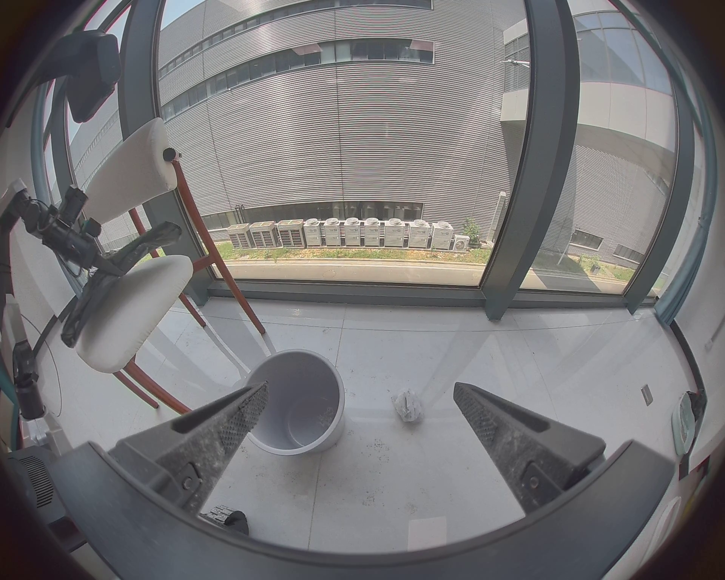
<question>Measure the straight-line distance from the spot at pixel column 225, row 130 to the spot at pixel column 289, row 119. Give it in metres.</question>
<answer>0.257</answer>
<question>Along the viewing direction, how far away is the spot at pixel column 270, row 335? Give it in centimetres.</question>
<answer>72.8</answer>
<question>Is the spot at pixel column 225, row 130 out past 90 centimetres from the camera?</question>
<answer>Nope.</answer>
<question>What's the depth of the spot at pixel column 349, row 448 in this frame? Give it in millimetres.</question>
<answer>433</answer>
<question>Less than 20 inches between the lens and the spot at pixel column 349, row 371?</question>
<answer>Nope.</answer>
